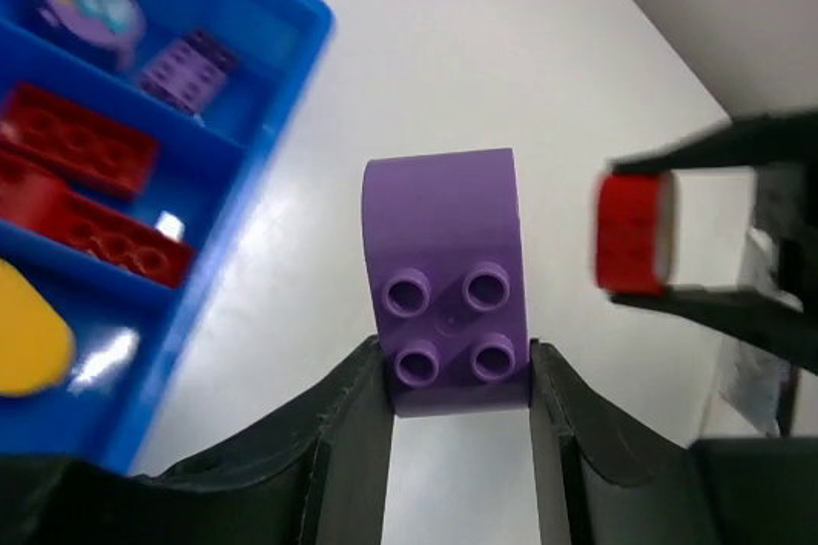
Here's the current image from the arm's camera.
If the wrist camera were rolled a full turn about its viewing axis before the shot, which side of the purple brick at column 445, row 286 would the yellow brick at column 23, row 347 appear on, left or right?
left

To tow the purple brick at column 445, row 286 over to the yellow brick at column 23, row 347, which way should the robot drag it, right or left?
left

If a radar at the camera scanned the scene, which of the purple brick at column 445, row 286 or the yellow brick at column 23, row 347 would give the shorter echo delay?
the purple brick

Would swinging the camera left bring the tray at column 284, row 17 closer to the middle of the image?
yes

